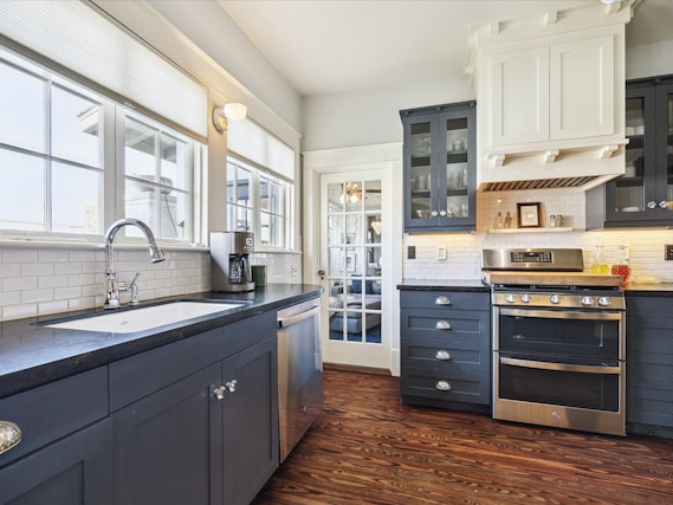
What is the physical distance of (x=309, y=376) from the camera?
2067 millimetres

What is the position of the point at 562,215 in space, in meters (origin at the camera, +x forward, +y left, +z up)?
(2.81, -1.91, 0.31)

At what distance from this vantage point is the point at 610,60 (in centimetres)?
218

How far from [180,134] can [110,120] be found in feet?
1.45

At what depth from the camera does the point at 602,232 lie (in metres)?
2.71

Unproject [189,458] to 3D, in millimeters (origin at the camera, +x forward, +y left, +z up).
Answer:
(1131, 484, -681)

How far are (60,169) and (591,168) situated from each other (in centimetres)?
308

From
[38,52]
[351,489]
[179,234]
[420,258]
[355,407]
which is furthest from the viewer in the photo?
[420,258]

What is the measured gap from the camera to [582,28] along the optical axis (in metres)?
2.22

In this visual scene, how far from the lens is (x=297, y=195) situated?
3.52 meters

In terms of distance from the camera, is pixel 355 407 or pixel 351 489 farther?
pixel 355 407

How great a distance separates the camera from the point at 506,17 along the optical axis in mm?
2292

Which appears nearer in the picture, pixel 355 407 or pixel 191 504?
pixel 191 504

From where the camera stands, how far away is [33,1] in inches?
52.2

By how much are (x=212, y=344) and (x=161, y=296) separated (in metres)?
0.79

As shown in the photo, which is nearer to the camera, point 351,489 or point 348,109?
point 351,489

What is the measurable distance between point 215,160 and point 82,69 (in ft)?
2.83

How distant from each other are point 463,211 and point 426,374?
137cm

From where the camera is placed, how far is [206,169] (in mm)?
2222

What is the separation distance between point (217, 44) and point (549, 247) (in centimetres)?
297

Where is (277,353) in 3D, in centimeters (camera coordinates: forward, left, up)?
(170, 29, -50)

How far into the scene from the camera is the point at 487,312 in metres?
2.44

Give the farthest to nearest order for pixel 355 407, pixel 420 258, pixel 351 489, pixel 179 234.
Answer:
1. pixel 420 258
2. pixel 355 407
3. pixel 179 234
4. pixel 351 489
